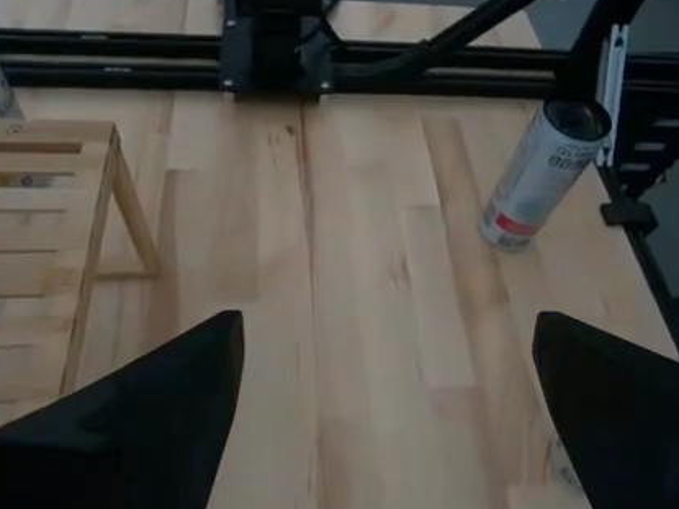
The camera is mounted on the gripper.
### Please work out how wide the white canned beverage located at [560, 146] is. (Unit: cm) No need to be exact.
5 centimeters

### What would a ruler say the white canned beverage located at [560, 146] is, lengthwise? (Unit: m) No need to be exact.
0.15 meters

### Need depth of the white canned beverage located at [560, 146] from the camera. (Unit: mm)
403 millimeters

